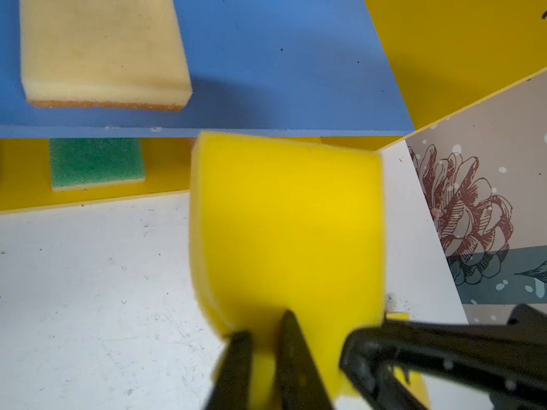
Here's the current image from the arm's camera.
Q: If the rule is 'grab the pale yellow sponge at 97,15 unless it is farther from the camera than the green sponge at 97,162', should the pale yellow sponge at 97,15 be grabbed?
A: yes
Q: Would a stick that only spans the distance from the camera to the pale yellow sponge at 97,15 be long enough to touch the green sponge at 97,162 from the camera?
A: no
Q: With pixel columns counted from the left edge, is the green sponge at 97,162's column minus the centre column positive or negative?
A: negative
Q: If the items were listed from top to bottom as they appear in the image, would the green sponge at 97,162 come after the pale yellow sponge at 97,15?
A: yes
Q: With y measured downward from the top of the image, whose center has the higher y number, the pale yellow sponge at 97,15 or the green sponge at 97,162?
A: the green sponge
